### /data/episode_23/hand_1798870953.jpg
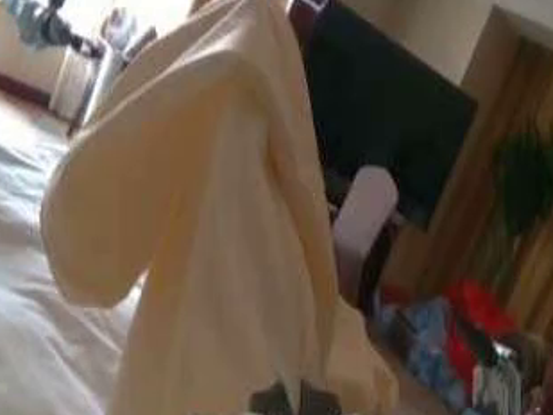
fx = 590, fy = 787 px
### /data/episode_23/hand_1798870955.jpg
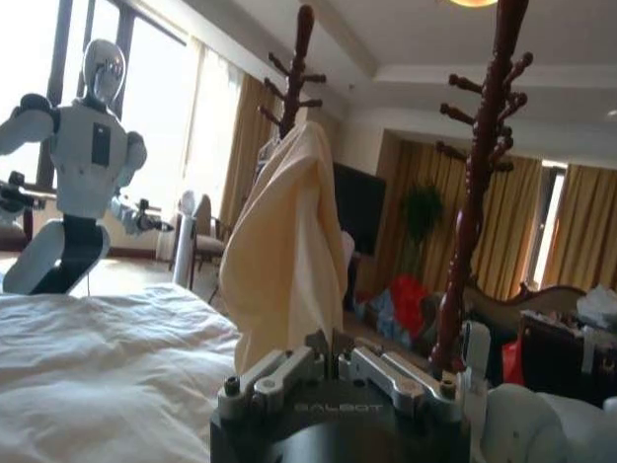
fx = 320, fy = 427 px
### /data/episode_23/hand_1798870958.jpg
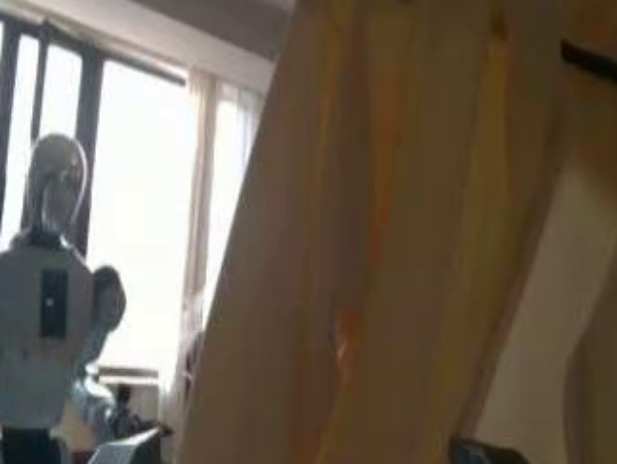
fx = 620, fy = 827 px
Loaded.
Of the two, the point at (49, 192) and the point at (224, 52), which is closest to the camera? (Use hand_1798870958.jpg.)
Closer: the point at (49, 192)

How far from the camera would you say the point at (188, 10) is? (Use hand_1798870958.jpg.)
About 3.67 metres from the camera.

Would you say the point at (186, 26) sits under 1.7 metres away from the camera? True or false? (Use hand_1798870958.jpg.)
false

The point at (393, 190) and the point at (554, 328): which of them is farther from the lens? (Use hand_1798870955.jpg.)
That would be the point at (393, 190).

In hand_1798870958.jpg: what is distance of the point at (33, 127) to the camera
I'd say 4.13 metres.

